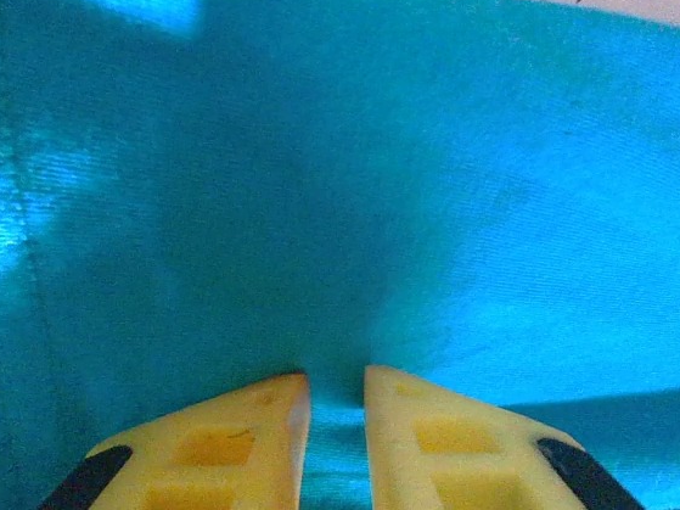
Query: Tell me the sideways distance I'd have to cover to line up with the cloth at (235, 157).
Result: 1.6 centimeters to the left
